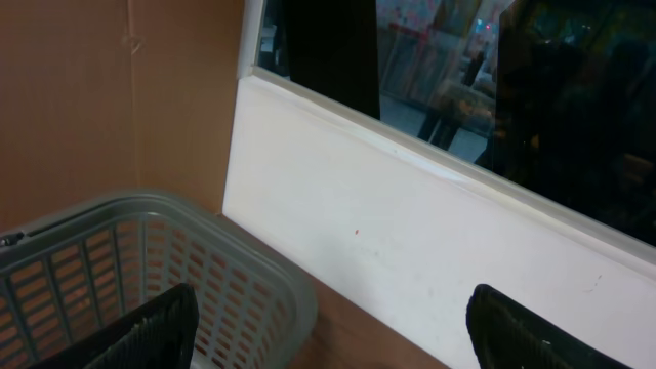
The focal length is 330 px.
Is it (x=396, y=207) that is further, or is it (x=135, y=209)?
(x=396, y=207)

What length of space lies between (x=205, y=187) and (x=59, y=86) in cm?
35.9

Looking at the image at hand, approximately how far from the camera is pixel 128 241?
1.419ft

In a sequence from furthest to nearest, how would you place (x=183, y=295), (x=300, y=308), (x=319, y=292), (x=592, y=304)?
(x=319, y=292), (x=592, y=304), (x=300, y=308), (x=183, y=295)

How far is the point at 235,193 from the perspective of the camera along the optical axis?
818 millimetres

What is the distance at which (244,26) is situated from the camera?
635mm

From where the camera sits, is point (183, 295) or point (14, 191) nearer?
point (183, 295)

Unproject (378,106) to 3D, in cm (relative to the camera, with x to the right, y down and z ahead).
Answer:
(8.7, -14.2, 59.7)

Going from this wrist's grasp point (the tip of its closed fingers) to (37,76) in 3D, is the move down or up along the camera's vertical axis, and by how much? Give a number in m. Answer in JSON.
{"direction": "up", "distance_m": 0.162}

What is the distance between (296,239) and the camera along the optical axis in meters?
0.76

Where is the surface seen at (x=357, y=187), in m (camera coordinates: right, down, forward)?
(0.051, 0.004, 0.637)

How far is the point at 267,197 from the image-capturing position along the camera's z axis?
2.525ft

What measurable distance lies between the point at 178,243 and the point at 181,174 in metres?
0.26

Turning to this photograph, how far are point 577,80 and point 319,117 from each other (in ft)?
1.31

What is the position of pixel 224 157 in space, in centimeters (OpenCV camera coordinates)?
(-24.0, -6.3, 75.8)

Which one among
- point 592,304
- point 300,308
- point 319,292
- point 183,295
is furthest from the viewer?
point 319,292

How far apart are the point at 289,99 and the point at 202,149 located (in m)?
0.21

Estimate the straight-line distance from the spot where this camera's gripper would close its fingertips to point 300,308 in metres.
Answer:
0.27

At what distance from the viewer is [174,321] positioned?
0.08m

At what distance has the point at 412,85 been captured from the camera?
55.4 cm

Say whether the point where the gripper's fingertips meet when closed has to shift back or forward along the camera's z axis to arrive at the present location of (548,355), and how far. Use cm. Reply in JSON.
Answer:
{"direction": "back", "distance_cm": 3.4}

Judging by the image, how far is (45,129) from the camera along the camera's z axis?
42.0 cm

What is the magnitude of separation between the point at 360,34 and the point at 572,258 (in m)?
0.49

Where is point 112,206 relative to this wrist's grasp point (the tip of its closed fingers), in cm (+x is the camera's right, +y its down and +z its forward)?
(-26.1, -0.8, 30.2)

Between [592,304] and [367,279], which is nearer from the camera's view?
[592,304]

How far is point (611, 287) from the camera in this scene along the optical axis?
0.47 m

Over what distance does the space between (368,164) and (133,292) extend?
42.4cm
